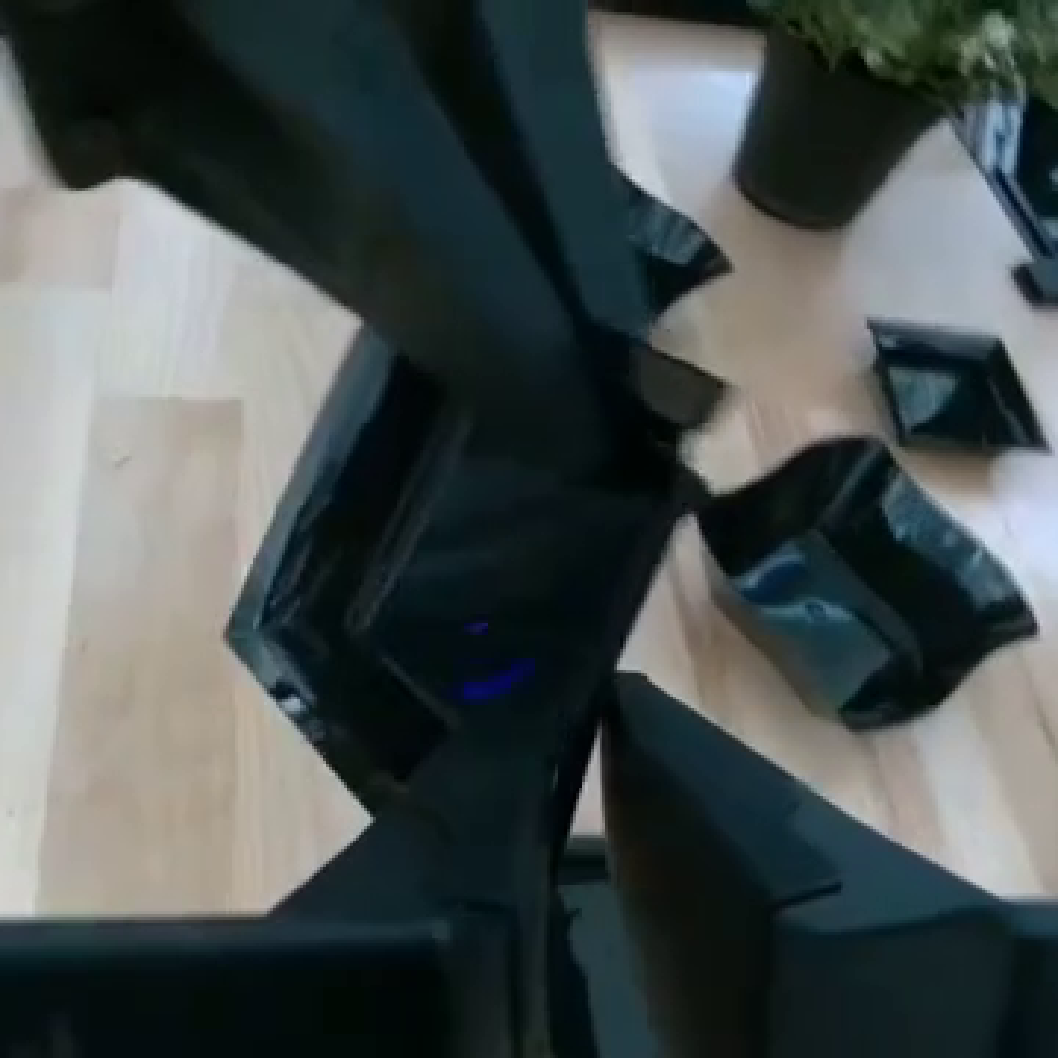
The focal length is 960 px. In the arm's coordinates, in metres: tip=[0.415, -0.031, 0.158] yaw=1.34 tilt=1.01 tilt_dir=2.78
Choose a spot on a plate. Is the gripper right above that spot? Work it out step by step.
Plate: at (404, 589)
Spot straight below the gripper: (392, 993)
Error right in the picture ≈ -0.018 m
Error up in the picture ≈ 0.013 m
Picture right, in the arm's axes = (cos(yaw), sin(yaw)) = (cos(1.34), sin(1.34)) = (0.229, 0.973)
Picture up, in the arm's axes = (-sin(yaw), cos(yaw)) = (-0.973, 0.229)
Move = error right · picture right + error up · picture up = -0.018 · (0.229, 0.973) + 0.013 · (-0.973, 0.229) = (-0.017, -0.015) m
Goal = tip + move = (0.415, -0.031) + (-0.017, -0.015) = (0.398, -0.046) m
Distance to move = √((-0.017)² + (-0.015)²) = 0.023 m
Lined up (within 0.02 m)? 0.023 ≥ 0.02, so no
